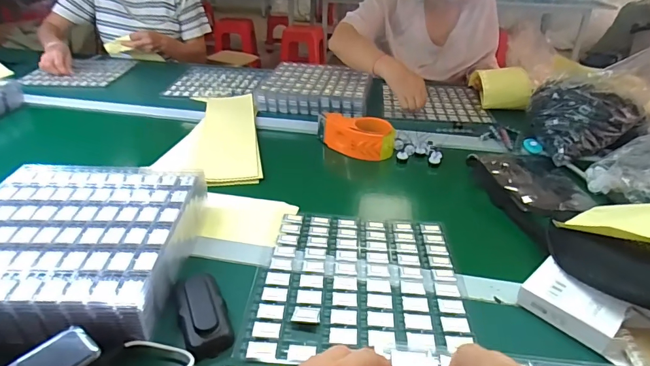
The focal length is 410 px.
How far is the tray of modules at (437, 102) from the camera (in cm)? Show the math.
Endpoints: (383, 106), (488, 112)
True size ≈ 27.9 cm
Size in pixels = √((488 − 383)² + (112 − 106)²) = 105 px
Distance from the camera = focal length × true size / size in pixels = 410 × 27.9 / 105 = 108.9 cm
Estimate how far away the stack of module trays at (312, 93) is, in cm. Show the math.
Endpoints: (254, 90), (367, 98)
True size ≈ 29.8 cm
Size in pixels = √((367 − 254)² + (98 − 90)²) = 113 px
Distance from the camera = focal length × true size / size in pixels = 410 × 29.8 / 113 = 108.1 cm
